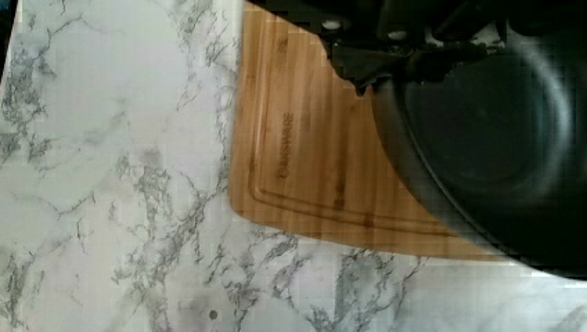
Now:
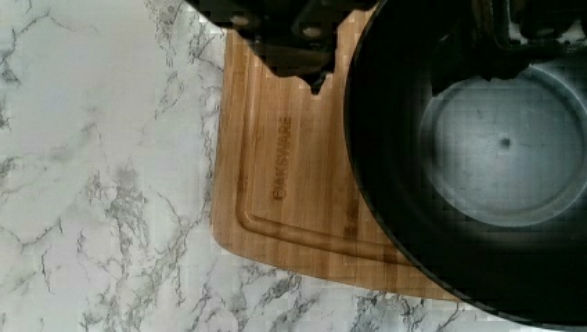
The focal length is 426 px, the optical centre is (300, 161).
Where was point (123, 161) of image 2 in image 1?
[150, 144]
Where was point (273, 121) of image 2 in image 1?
[279, 115]
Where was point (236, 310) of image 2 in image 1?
[245, 266]
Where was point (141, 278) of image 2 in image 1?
[165, 241]
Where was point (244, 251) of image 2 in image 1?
[254, 216]
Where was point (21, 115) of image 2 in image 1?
[56, 103]
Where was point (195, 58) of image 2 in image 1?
[211, 62]
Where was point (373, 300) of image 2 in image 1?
[354, 257]
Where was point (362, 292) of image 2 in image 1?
[345, 251]
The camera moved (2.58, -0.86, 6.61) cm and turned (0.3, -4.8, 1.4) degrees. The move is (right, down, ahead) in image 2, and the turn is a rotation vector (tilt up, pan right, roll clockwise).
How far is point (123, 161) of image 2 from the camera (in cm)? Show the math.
Match in image 1: (150, 144)
Lens distortion: small
With the camera's turn undone = (150, 144) rotated by (-0.3, 4.8, -1.4) degrees = (189, 150)
Disparity in x = 189 - 123 = 66 px
Pixels from centre = 189 - 300 = -111 px
Depth = (focal length * move right - pixels from centre * move ahead) / disparity = (426 * 2.58 - (-111) * 6.61) / 66 = (1099.08 - (-733.71)) / 66 = 1832.79 / 66 = 27.8 cm
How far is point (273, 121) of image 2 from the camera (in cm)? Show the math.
Match in image 1: (279, 115)
Lens distortion: small
With the camera's turn undone = (279, 115) rotated by (-0.3, 4.8, -1.4) degrees = (314, 117)
Disparity in x = 314 - 273 = 41 px
Pixels from centre = 314 - 300 = 14 px
Depth = (focal length * move right - pixels from centre * move ahead) / disparity = (426 * 2.58 - 14 * 6.61) / 41 = (1099.08 - 92.54) / 41 = 1006.54 / 41 = 24.5 cm
